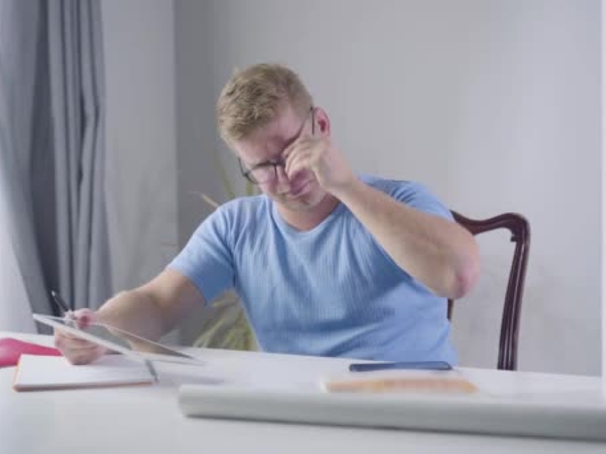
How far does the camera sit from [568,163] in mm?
2378

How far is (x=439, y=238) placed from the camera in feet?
4.58

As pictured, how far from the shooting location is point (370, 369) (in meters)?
1.02

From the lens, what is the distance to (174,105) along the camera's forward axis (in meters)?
3.30

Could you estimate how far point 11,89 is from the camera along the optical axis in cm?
258

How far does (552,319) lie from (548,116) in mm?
624

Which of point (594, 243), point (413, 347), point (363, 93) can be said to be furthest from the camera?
point (363, 93)

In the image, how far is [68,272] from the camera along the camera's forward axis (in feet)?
8.86

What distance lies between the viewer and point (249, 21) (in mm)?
3111

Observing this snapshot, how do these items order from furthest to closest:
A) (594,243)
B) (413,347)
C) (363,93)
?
(363,93) > (594,243) > (413,347)

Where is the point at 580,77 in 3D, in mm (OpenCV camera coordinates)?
(823, -444, 2343)

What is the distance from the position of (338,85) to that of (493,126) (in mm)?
620

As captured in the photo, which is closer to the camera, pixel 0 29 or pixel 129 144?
pixel 0 29

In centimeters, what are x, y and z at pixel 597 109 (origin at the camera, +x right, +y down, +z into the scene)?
(87, -35, 232)

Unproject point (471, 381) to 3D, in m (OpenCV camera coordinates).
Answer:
(0.21, 0.19, 0.97)

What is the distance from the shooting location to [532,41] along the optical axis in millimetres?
2432

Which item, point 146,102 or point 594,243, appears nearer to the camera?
point 594,243

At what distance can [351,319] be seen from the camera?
1.56 meters

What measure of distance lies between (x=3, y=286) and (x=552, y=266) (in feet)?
5.63

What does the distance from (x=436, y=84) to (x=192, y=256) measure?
1.26 m

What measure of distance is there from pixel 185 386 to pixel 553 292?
5.96ft

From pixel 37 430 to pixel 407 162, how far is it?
80.3 inches

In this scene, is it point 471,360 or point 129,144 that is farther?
point 129,144
